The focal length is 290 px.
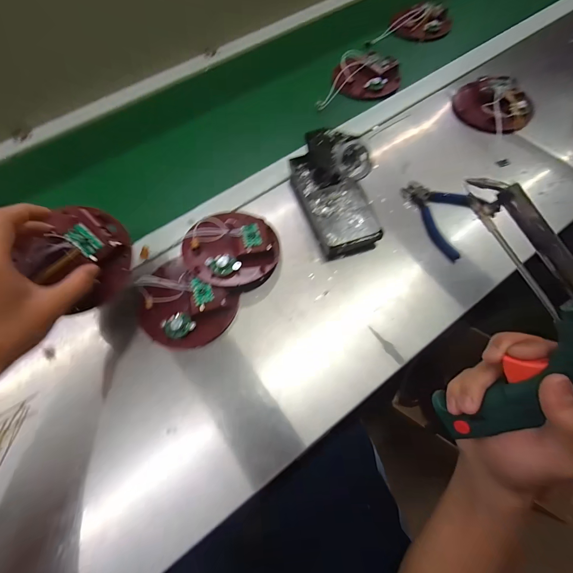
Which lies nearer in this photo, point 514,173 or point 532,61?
point 514,173

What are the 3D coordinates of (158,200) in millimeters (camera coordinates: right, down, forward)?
(-215, -144, 480)

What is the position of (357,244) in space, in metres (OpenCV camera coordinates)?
(0.089, -0.053, 0.357)

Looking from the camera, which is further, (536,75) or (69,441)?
(536,75)

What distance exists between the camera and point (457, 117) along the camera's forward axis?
0.49m

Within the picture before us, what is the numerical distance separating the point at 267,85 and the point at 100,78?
565 millimetres

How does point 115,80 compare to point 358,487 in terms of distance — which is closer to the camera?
point 358,487

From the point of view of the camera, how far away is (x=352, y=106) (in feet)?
1.66

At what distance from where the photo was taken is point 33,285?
0.24 metres

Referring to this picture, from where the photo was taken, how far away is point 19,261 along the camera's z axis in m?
0.30

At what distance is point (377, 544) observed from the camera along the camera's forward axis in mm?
410

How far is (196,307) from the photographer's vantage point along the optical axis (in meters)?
0.33

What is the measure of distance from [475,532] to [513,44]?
850 millimetres

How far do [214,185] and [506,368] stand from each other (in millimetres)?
494

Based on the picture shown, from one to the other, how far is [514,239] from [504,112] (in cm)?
41.0

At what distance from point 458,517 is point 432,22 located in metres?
0.84

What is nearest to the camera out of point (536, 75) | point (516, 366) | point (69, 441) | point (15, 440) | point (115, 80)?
point (516, 366)

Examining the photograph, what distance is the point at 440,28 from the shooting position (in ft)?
1.95

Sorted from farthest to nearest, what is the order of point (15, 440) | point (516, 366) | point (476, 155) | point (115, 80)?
point (115, 80) > point (476, 155) > point (15, 440) > point (516, 366)

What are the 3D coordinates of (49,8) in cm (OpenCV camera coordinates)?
(-51.5, -60.4, 62.0)

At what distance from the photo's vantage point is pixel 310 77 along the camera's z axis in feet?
1.66

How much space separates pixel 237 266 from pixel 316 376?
442 mm

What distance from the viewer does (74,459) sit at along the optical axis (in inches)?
15.70
